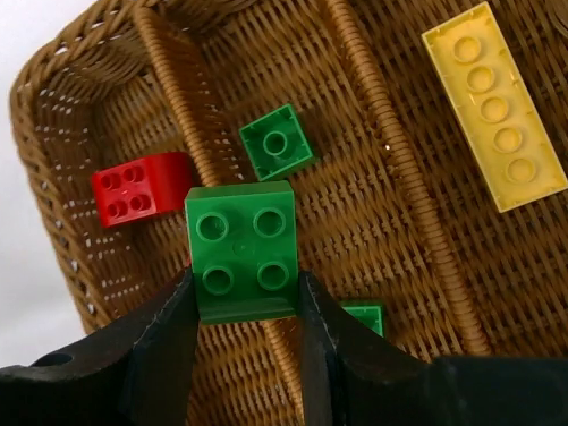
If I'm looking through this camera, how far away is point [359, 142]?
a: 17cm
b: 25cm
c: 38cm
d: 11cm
b
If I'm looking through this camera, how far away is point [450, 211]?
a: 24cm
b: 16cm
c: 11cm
a
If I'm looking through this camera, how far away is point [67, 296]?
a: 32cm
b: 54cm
a
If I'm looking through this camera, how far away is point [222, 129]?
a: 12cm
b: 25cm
b
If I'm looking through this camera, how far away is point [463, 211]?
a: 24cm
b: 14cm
a
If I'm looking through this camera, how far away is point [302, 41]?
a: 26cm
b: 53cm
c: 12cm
a
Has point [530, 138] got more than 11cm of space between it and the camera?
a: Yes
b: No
a
